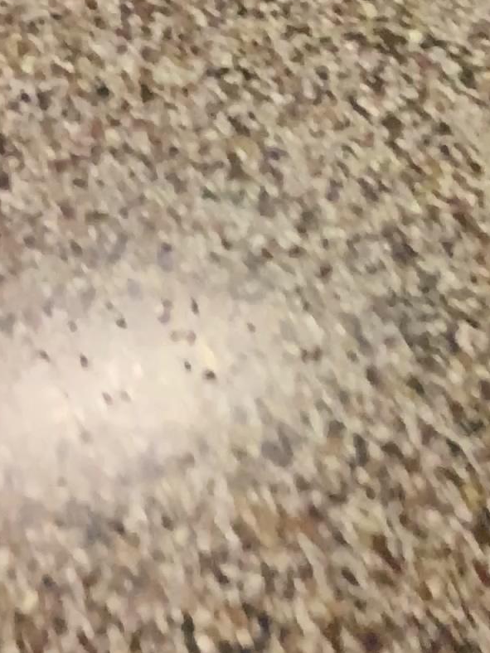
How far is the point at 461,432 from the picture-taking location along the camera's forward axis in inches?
53.2

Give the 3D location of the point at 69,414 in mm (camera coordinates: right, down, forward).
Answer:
(-174, 85, 1376)

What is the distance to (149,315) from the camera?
4.74 feet

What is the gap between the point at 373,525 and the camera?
51.1 inches

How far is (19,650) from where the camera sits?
1239mm

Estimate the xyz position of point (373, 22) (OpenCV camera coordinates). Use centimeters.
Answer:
(17, -39, 170)

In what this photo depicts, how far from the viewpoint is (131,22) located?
5.62ft

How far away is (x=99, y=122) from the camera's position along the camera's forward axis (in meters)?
1.61

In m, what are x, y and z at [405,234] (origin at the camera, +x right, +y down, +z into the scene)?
(0.18, -0.10, 1.50)

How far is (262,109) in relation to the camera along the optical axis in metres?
1.62

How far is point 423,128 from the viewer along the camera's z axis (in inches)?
62.6

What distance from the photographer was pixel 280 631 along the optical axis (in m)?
1.24
